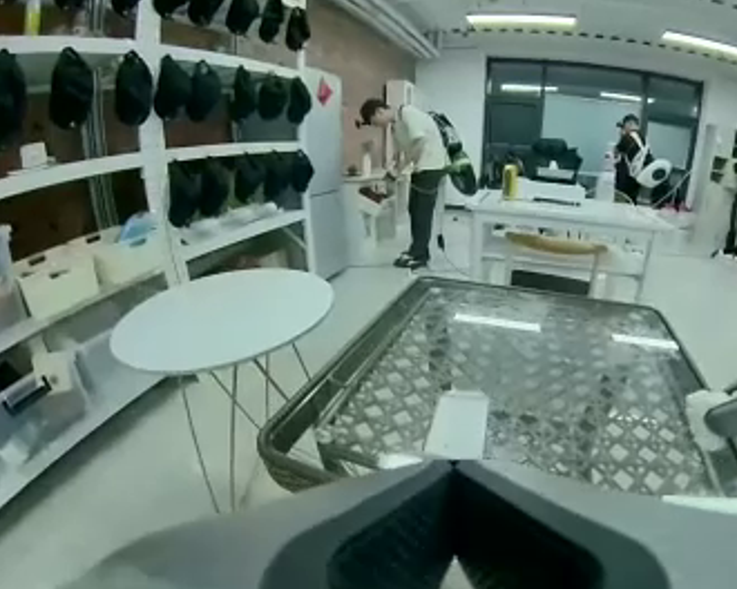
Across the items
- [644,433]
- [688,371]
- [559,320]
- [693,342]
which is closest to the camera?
[644,433]

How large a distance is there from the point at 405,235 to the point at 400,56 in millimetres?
2672

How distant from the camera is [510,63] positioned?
151.39 inches

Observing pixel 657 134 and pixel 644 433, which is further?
pixel 657 134

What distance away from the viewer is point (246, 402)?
4.665 feet

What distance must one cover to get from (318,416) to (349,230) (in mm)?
2475

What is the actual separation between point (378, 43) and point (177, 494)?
454.6 centimetres

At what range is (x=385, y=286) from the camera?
8.168 feet

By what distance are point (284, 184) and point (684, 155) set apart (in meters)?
5.18

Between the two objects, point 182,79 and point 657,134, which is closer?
point 182,79

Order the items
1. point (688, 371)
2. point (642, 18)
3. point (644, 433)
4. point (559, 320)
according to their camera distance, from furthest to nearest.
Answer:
point (642, 18) → point (559, 320) → point (688, 371) → point (644, 433)

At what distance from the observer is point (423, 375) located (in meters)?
0.53

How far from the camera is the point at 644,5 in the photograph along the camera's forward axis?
1862mm

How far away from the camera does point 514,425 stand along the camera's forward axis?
1.324 ft

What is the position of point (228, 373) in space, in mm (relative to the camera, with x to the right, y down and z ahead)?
(-684, 379, 1618)

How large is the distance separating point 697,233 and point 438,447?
5333 mm

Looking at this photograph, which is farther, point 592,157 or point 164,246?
point 592,157

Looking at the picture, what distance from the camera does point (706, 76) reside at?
8.575 ft

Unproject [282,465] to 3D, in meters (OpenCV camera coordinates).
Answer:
(-0.107, 0.199, 0.379)

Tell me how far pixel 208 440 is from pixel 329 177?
182.2 centimetres

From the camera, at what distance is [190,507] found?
962 mm

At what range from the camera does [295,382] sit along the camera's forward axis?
153.0cm

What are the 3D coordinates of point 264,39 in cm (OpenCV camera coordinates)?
(-58.7, -129.6, 151.2)
